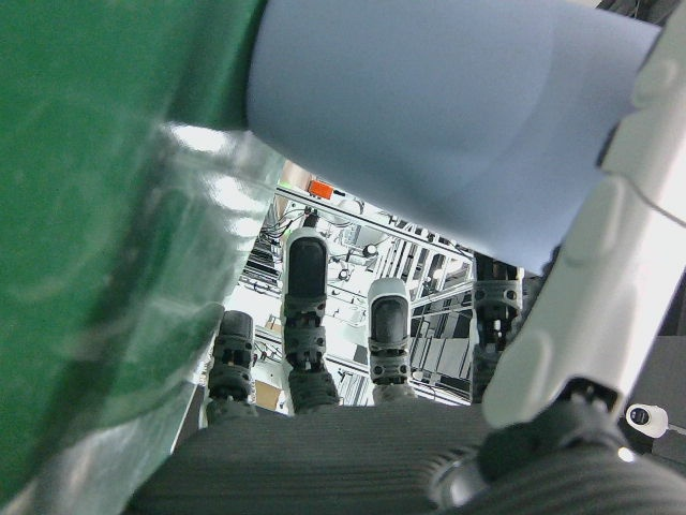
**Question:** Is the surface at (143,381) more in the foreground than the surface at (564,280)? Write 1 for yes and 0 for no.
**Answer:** 0

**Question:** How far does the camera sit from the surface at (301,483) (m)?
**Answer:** 0.115 m

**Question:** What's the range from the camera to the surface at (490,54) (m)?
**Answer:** 0.126 m

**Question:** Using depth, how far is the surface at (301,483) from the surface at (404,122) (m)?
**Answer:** 0.093 m

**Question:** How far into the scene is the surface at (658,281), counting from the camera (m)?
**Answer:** 0.071 m

